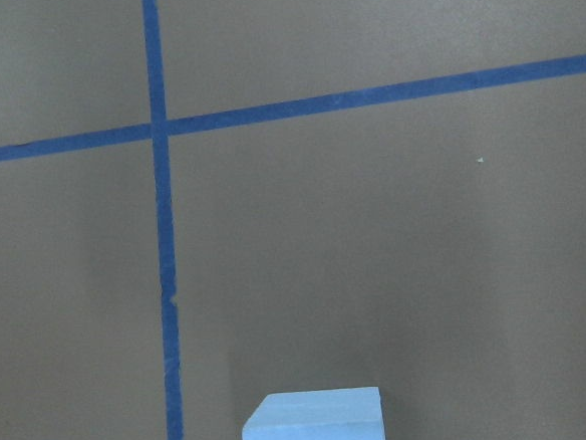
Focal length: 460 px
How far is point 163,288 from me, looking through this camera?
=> ~10.3in
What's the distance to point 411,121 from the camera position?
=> ~10.0in
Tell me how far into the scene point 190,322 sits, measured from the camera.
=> ~10.1in
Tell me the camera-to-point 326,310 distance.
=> ~9.8in
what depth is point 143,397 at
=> ~10.2in
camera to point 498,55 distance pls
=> ~9.9in
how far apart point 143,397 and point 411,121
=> ~8.4in
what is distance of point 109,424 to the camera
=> ~10.2in
